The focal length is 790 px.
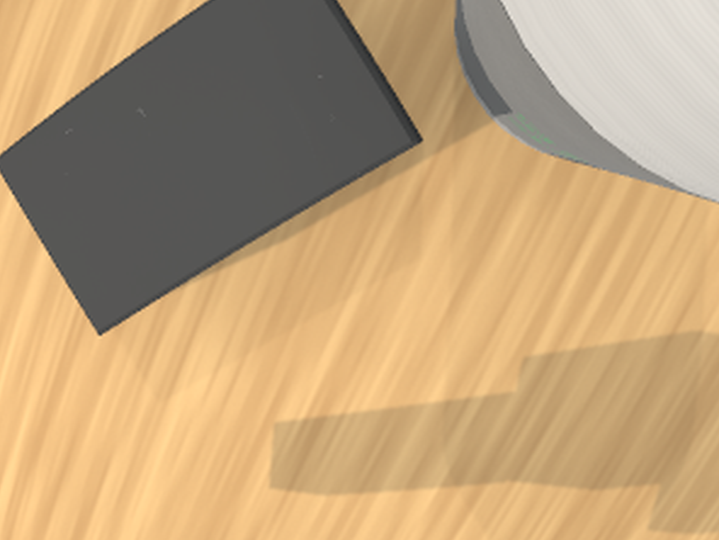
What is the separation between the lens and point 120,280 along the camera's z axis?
0.486ft

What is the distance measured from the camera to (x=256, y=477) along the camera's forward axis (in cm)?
19.4

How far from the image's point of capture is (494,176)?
175mm

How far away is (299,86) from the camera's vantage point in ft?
0.45

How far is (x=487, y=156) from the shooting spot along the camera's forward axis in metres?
0.17

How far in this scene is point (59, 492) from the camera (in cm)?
20.1

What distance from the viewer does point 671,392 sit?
0.18m

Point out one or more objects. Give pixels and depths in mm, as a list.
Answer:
- block [205, 139]: 142 mm
